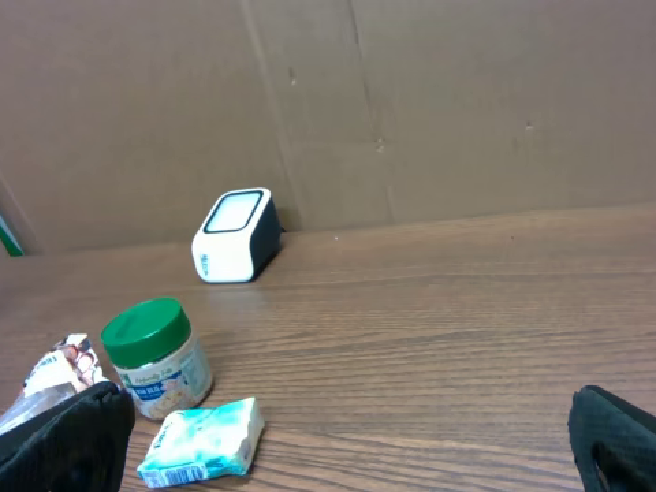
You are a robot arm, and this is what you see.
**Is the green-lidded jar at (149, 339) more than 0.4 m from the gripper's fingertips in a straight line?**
no

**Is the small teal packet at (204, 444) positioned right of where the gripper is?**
no

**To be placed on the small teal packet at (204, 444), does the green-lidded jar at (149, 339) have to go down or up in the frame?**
down

